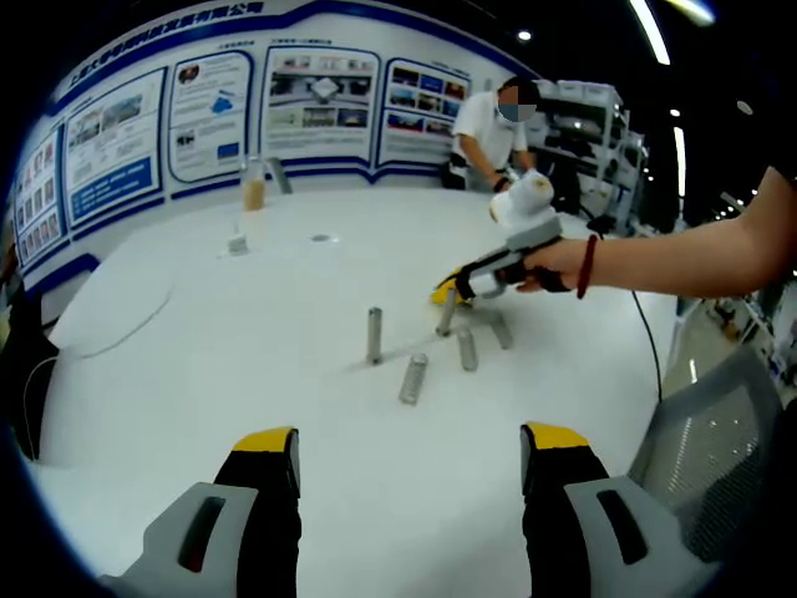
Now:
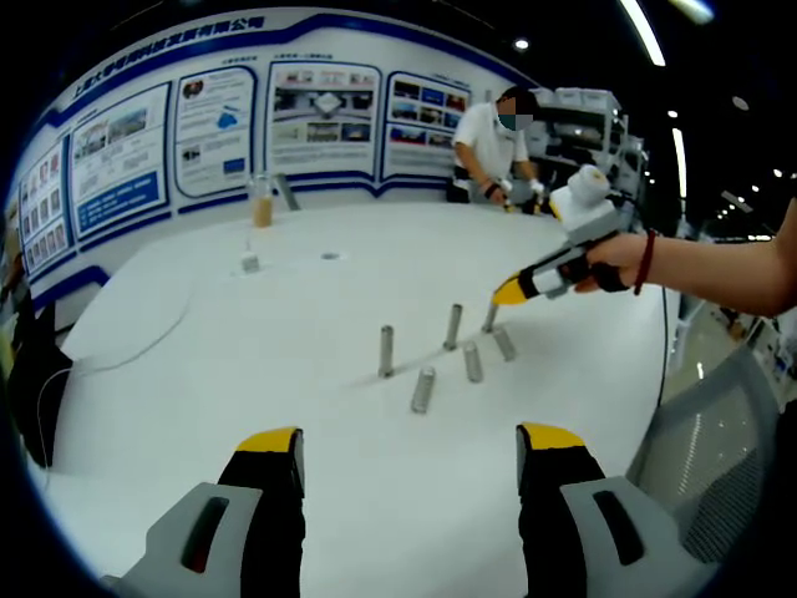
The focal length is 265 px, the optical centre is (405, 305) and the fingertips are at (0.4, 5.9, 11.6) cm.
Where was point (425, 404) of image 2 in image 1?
[416, 394]
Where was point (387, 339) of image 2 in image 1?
[375, 323]
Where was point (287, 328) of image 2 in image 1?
[271, 311]
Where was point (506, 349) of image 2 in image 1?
[502, 337]
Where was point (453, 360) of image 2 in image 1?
[447, 347]
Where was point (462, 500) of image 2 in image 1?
[456, 499]
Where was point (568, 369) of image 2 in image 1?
[566, 361]
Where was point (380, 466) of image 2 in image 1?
[366, 461]
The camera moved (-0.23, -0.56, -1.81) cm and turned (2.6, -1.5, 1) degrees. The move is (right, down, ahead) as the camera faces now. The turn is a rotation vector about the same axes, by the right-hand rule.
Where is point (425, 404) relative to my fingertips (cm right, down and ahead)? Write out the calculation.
Same point in image 1: (416, 394)
Lens distortion: small
Without the rotation = (416, 394) rotated by (-2.6, 1.5, -1) degrees = (425, 407)
Parallax in y = 407 - 404 = 3 px, too small to triangulate
Depth ≈ 23.6 cm
Right of the camera ≈ 1.9 cm
Down from the camera ≈ 9.3 cm
From the fingertips = (right, down, depth) - fingertips = (1.9, 9.3, 23.6) - (0.4, 5.9, 11.6) = (1.5, 3.4, 12.0) cm
Between the fingers? no
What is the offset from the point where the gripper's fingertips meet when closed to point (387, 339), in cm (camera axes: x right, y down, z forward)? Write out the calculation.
Same point in image 1: (375, 323)
Lens distortion: small
Without the rotation = (375, 323) rotated by (-2.6, 1.5, -1) degrees = (382, 336)
Parallax in x = 382 - 387 = -5 px, too small to triangulate
Depth ≈ 24.2 cm
Right of the camera = (x - centre x) × depth / focal length = (387 - 405) × 24.2 / 265 = -1.6 cm
Down from the camera = (y - centre y) × depth / focal length = (339 - 305) × 24.2 / 265 = 3.1 cm
From the fingertips = (right, down, depth) - fingertips = (-1.6, 3.1, 24.2) - (0.4, 5.9, 11.6) = (-2.0, -2.8, 12.6) cm
Between the fingers? no
